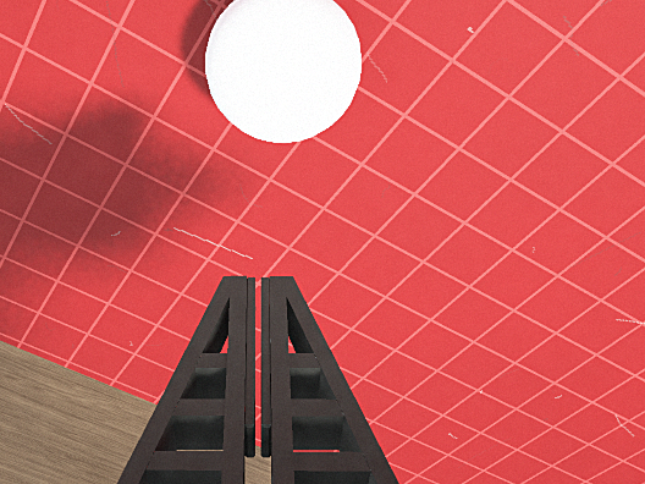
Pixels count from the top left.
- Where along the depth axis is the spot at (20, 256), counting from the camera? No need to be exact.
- It's roughly 0.26 m from the lens.
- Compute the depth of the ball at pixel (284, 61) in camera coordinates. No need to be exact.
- That's 0.17 m.
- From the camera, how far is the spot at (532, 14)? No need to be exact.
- 0.20 m, roughly.
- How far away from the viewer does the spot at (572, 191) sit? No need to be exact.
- It's 0.24 m away.
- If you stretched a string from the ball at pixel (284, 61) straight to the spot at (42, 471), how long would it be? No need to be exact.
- I get 1.97 m.
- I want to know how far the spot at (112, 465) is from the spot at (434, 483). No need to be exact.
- 1.66 m
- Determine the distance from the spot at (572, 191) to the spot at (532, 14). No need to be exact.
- It's about 0.07 m.
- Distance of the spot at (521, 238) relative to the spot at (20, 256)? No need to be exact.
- My estimate is 0.19 m.
